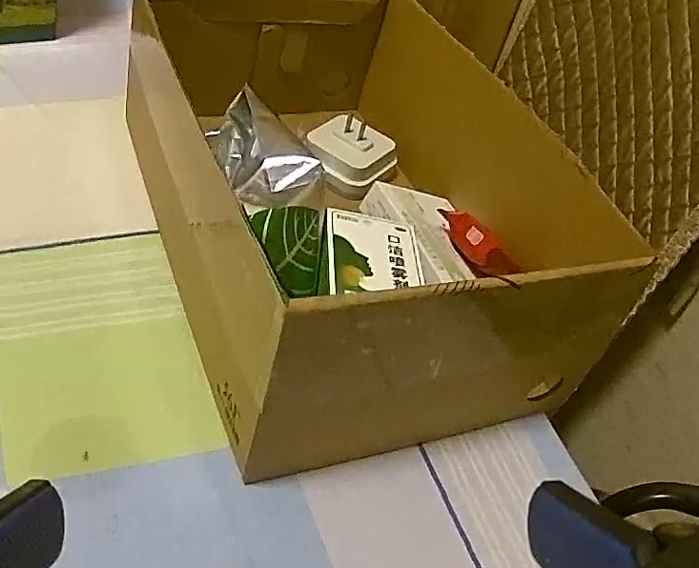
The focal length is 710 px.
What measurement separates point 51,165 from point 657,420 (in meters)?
0.820

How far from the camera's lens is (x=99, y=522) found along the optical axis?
12.03 inches

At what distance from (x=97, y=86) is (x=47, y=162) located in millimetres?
117

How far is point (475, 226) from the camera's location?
1.439 ft

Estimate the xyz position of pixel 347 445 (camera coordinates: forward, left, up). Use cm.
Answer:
(35.1, 0.1, -8.1)

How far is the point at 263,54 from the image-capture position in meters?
0.535

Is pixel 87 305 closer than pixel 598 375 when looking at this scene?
Yes

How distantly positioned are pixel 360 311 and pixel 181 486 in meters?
0.137

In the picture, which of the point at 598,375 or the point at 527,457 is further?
the point at 598,375

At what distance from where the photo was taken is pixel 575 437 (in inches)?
41.45

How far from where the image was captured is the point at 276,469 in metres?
0.341

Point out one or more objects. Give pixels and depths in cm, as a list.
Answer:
- green-white medicine box (379, 262): 39.0 cm
- quilted chair (646, 91): 77.5 cm
- white plug night light (355, 152): 52.1 cm
- green leaf packet (293, 248): 36.6 cm
- silver foil pouch (259, 157): 41.4 cm
- open cardboard box (407, 367): 31.5 cm

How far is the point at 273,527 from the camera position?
0.328m

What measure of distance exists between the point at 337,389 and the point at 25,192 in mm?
284

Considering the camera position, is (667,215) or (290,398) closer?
(290,398)

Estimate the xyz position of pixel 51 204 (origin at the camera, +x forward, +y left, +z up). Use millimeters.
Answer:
(451, 201, 56)

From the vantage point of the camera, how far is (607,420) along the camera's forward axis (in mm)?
992

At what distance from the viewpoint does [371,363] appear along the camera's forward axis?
0.992 ft
